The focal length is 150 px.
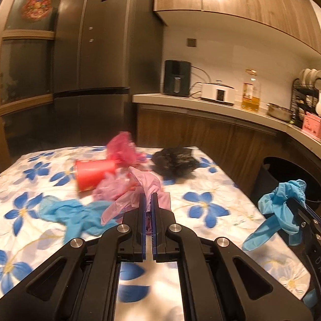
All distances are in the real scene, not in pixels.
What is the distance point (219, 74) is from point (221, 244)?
4.749 feet

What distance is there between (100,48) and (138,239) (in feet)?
3.30

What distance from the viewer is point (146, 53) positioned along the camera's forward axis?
914mm

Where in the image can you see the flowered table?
[26,237]

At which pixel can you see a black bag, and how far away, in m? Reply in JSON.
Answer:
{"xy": [174, 160], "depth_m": 0.339}

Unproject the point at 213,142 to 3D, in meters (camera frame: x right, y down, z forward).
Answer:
(0.328, -0.107, 0.890)

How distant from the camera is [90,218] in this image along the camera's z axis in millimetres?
204

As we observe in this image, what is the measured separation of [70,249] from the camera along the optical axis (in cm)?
5.5

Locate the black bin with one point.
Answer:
(273, 178)

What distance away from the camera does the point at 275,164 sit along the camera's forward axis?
0.39 m

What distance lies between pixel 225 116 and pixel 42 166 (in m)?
0.90

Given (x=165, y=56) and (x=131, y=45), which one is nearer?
(x=131, y=45)

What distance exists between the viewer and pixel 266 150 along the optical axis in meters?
0.80

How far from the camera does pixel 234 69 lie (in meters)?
1.08

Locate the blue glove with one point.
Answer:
[281,200]

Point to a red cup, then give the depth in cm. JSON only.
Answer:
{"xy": [93, 175], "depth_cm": 27.1}

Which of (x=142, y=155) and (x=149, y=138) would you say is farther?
(x=149, y=138)

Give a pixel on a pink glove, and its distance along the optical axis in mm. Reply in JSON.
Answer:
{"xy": [147, 188], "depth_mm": 131}

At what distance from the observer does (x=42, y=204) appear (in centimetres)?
20.7

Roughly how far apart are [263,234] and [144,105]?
927 mm

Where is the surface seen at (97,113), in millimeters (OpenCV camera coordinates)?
(-404, -306, 886)

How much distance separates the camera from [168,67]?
1.05 metres

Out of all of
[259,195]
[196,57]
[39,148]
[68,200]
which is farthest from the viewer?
[196,57]
